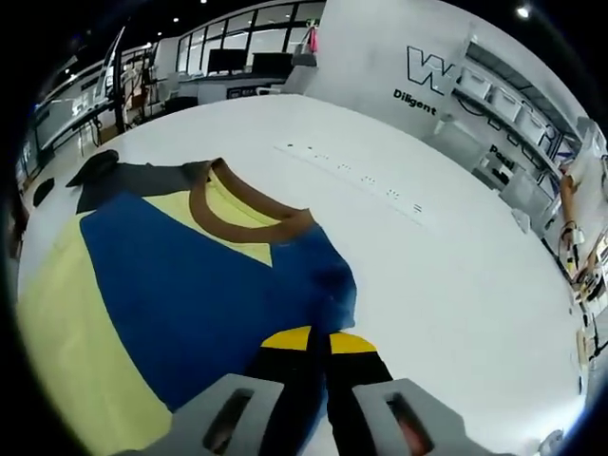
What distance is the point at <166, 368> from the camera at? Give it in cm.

7.5 centimeters

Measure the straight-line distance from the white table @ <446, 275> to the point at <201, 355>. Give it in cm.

23.6 centimeters

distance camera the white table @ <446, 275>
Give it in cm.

18.7 centimeters

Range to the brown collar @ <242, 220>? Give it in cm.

17.0 centimeters

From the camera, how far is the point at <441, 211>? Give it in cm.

28.4 centimeters

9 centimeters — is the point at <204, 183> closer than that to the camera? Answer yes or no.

no

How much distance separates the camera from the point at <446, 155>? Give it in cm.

127.9 centimeters

